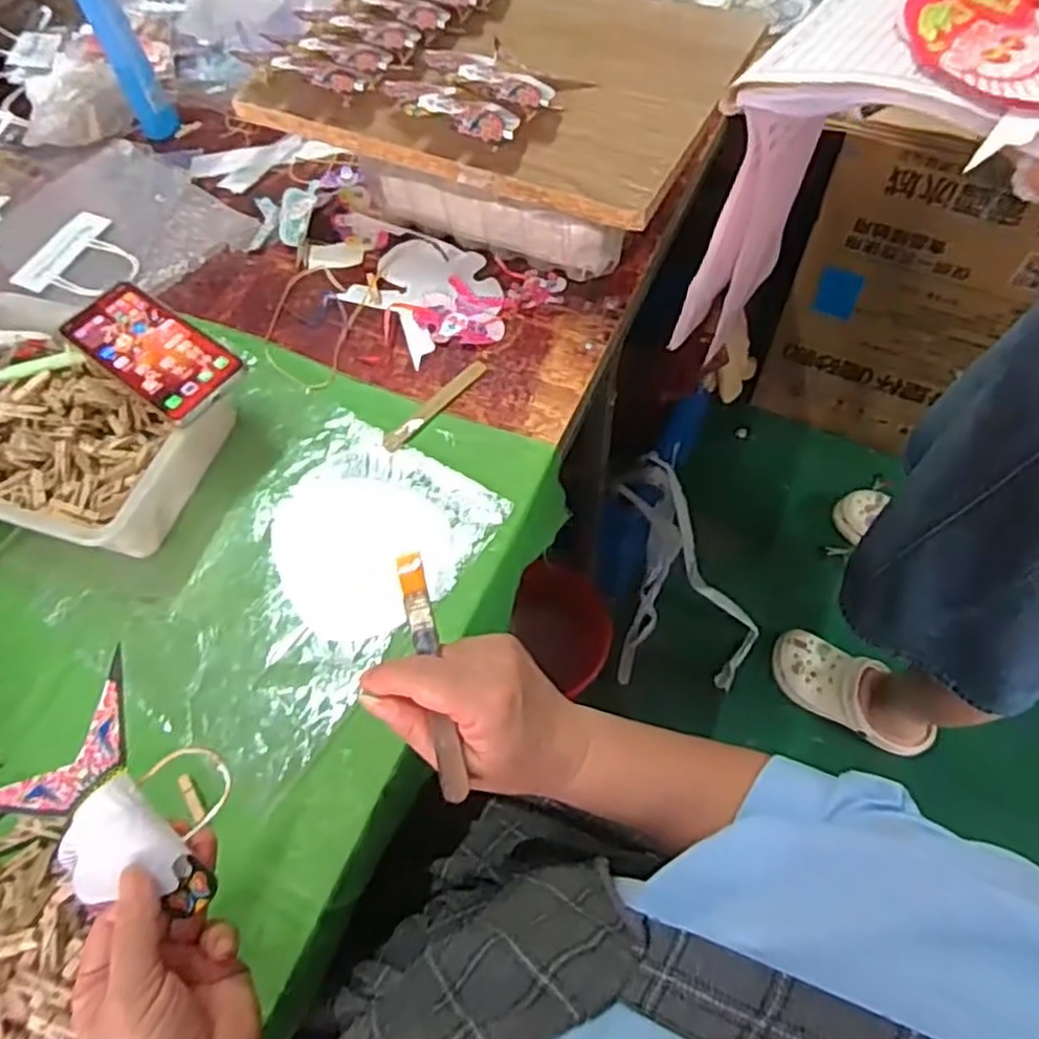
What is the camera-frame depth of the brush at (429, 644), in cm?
38.6
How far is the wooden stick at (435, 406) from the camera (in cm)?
65.5
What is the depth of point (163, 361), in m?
0.594
